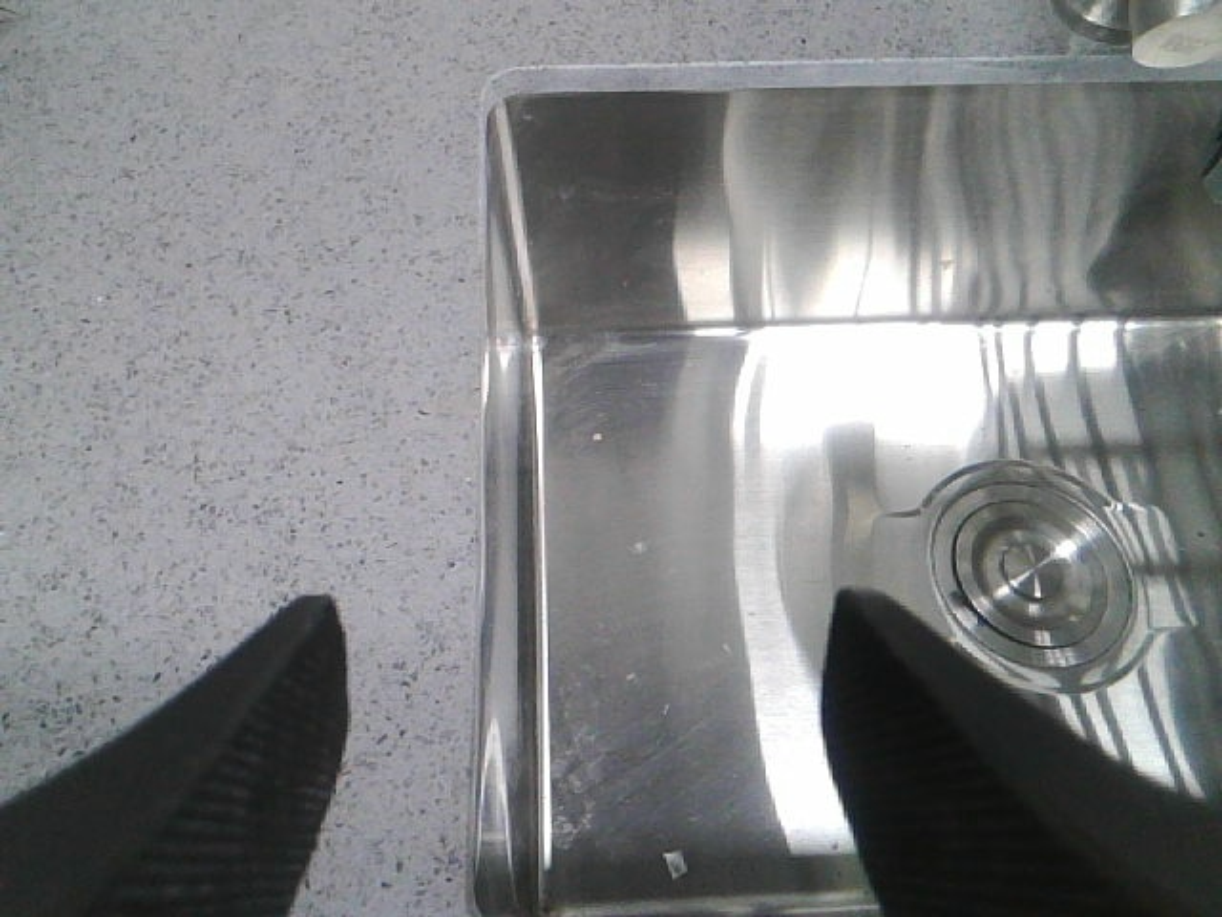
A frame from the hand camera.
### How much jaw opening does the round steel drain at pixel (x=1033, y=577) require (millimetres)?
approx. 110 millimetres

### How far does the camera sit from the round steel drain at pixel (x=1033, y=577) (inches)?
approx. 21.0 inches

